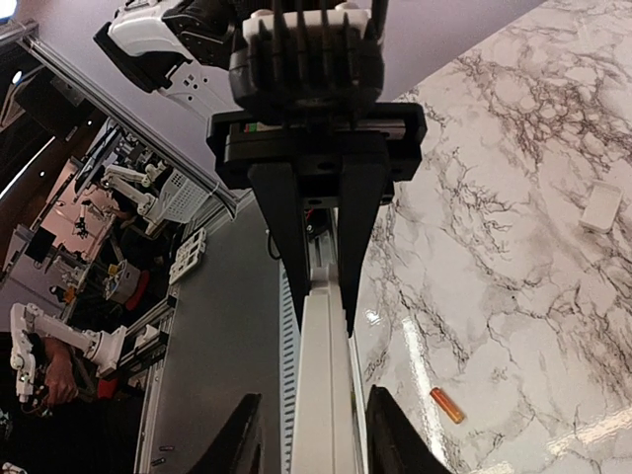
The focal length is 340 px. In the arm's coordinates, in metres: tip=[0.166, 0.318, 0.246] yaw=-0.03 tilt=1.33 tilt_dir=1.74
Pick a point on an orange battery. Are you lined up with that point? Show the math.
Orange battery: pixel (444, 405)
Where the gripper would land, going straight down: (315, 404)
Gap right in the image ≈ -0.029 m (measured in the arm's xy plane; from this camera angle, the point appears right of the landing spot)
Gap up in the image ≈ 0.051 m
Image right, in the arm's axes = (cos(yaw), sin(yaw)) = (cos(-0.03), sin(-0.03)) = (1.000, -0.030)
Image up, in the arm's axes = (-sin(yaw), cos(yaw)) = (0.030, 1.000)
Move = gap right * image right + gap up * image up = -0.029 * (1.000, -0.030) + 0.051 * (0.030, 1.000) = (-0.027, 0.052) m
Goal = tip + move = (0.166, 0.318) + (-0.027, 0.052) = (0.139, 0.370) m
Distance to move = sqrt((-0.027)^2 + 0.052^2) = 0.059 m
Lined up (within 0.02 m)? 0.059 >= 0.02, so no
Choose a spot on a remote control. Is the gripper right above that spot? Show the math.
Remote control: pixel (322, 395)
Where the gripper would land, going straight down: (315, 404)
Gap right in the image ≈ 0.009 m
Gap up in the image ≈ -0.001 m
Image right, in the arm's axes = (cos(yaw), sin(yaw)) = (cos(-0.03), sin(-0.03)) = (1.000, -0.030)
Image up, in the arm's axes = (-sin(yaw), cos(yaw)) = (0.030, 1.000)
Move = gap right * image right + gap up * image up = 0.009 * (1.000, -0.030) + (-0.001) * (0.030, 1.000) = (0.009, -0.001) m
Goal = tip + move = (0.166, 0.318) + (0.009, -0.001) = (0.175, 0.317) m
Distance to move = sqrt(0.009^2 + (-0.001)^2) = 0.009 m
Lined up (within 0.02 m)? 0.009 < 0.02, so yes
